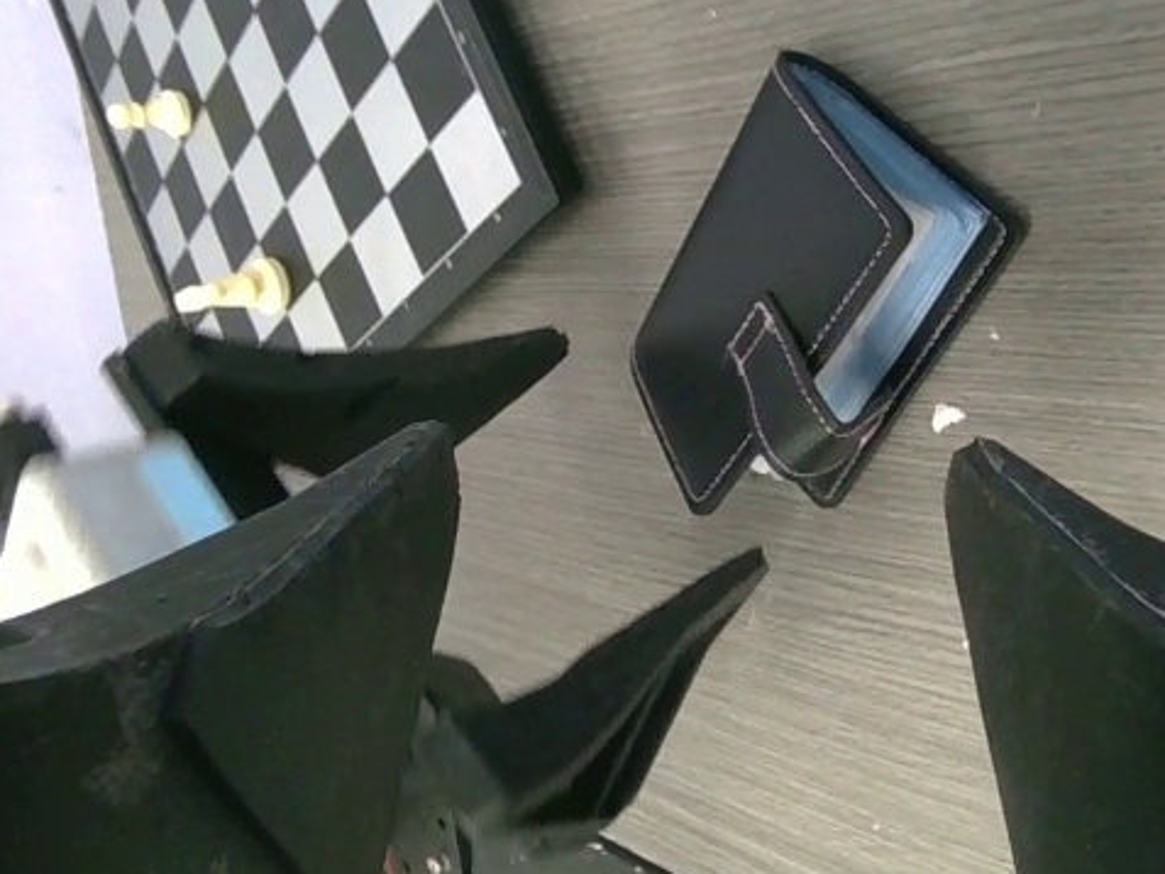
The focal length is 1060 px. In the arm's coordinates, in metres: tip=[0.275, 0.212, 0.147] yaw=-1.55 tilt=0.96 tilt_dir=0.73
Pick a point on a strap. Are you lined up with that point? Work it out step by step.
Strap: pixel (812, 445)
Where the gripper would land, going straight down: (1100, 326)
Error right in the image ≈ -0.046 m
Error up in the image ≈ -0.027 m
Image right, in the arm's axes = (cos(yaw), sin(yaw)) = (cos(-1.55), sin(-1.55)) = (0.021, -1.000)
Image up, in the arm's axes = (-sin(yaw), cos(yaw)) = (1.000, 0.021)
Move = error right × image right + error up × image up = -0.046 × (0.021, -1.000) + (-0.027) × (1.000, 0.021) = (-0.028, 0.045) m
New position = tip + move = (0.275, 0.212) + (-0.028, 0.045) = (0.247, 0.257) m
Distance to move = √((-0.028)² + 0.045²) = 0.053 m
Lined up (within 0.02 m)? 0.053 ≥ 0.02, so no
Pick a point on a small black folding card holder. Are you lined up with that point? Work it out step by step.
Small black folding card holder: pixel (797, 238)
Where the gripper would land, going straight down: (1100, 326)
Error right in the image ≈ -0.061 m
Error up in the image ≈ 0.019 m
Image right, in the arm's axes = (cos(yaw), sin(yaw)) = (cos(-1.55), sin(-1.55)) = (0.021, -1.000)
Image up, in the arm's axes = (-sin(yaw), cos(yaw)) = (1.000, 0.021)
Move = error right × image right + error up × image up = -0.061 × (0.021, -1.000) + 0.019 × (1.000, 0.021) = (0.018, 0.061) m
New position = tip + move = (0.275, 0.212) + (0.018, 0.061) = (0.293, 0.273) m
Distance to move = √(0.018² + 0.061²) = 0.064 m
Lined up (within 0.02 m)? 0.064 ≥ 0.02, so no
